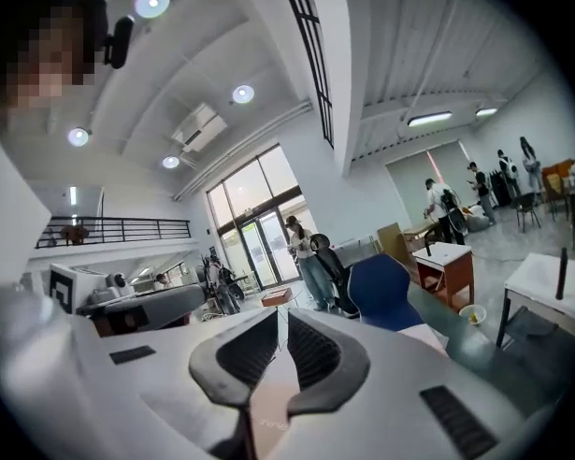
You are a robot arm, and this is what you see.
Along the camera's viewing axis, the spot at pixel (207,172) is 4.3 m out.
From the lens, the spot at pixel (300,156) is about 3.8 m away.
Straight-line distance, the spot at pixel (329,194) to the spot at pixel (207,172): 4.0 m.
